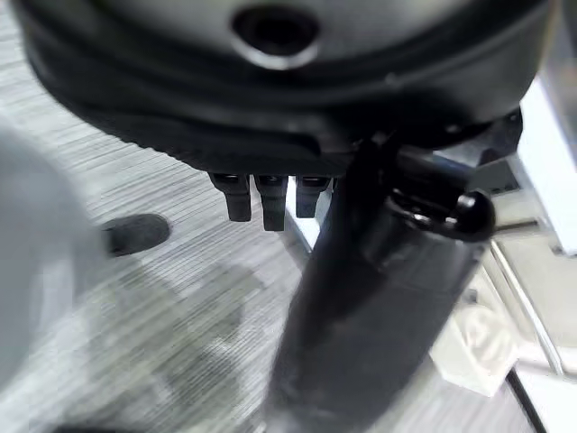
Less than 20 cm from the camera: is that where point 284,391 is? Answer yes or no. yes
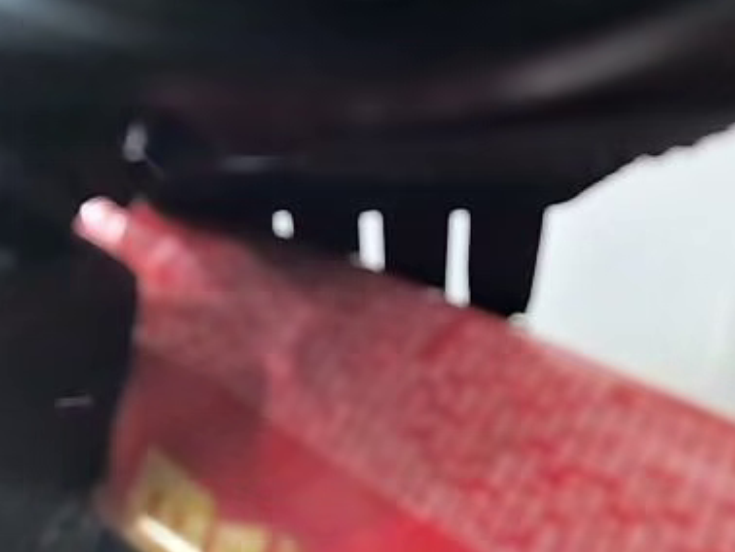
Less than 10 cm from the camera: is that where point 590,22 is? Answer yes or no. yes
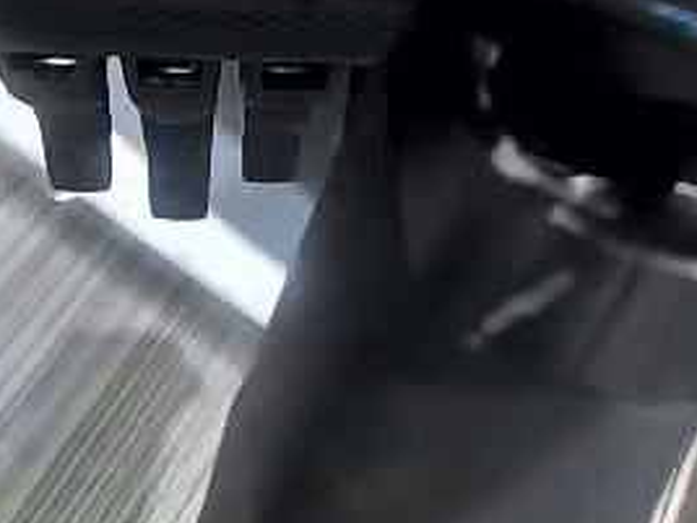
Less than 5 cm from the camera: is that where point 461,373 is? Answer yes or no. no
